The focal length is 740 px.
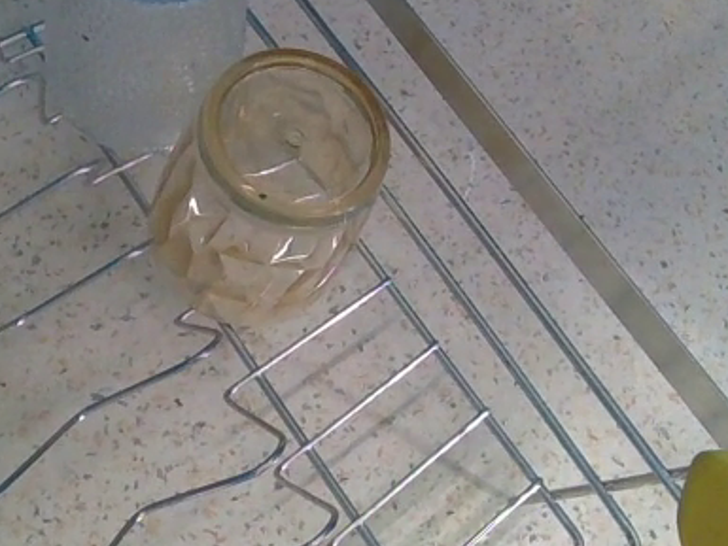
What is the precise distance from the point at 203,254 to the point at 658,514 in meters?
0.219

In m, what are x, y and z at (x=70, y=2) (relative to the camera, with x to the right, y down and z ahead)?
(-0.086, -0.079, 0.204)

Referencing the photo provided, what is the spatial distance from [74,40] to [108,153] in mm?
87

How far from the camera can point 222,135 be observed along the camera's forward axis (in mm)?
196

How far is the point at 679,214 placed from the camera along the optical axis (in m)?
0.365

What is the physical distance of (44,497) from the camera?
252 mm

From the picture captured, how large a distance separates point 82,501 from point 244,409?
0.066 metres

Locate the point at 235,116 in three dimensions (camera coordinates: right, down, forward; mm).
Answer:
(-36, -43, 199)

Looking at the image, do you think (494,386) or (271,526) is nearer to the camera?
(271,526)

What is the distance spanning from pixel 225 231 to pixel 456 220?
5.78 inches

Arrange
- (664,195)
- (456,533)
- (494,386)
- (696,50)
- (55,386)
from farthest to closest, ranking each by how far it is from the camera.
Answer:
(696,50) > (664,195) > (494,386) > (456,533) > (55,386)

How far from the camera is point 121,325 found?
276 millimetres

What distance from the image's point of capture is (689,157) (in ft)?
1.236

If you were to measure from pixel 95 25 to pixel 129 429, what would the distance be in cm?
14.4

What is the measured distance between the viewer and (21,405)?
25.8 cm

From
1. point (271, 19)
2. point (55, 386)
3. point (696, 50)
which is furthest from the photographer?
point (696, 50)

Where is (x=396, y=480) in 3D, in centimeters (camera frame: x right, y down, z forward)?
(1.2, 7.9, 29.0)

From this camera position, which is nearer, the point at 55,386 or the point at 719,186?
the point at 55,386

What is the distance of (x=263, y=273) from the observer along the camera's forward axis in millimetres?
221

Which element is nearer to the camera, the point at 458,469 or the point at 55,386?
the point at 55,386

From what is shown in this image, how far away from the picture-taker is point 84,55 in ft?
0.686

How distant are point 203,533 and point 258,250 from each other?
0.116m

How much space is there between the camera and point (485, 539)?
0.962 ft
